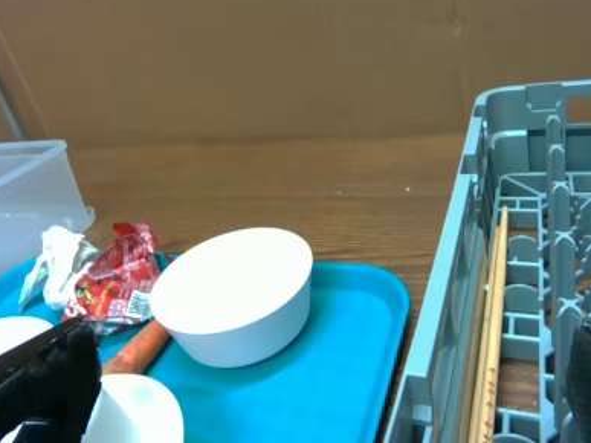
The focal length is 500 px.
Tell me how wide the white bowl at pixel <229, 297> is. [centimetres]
10.5 centimetres
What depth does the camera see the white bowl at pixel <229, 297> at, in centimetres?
39.2 centimetres
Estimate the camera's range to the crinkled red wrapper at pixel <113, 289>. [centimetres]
41.7 centimetres
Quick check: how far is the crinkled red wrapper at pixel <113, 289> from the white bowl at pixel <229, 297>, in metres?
0.107 metres
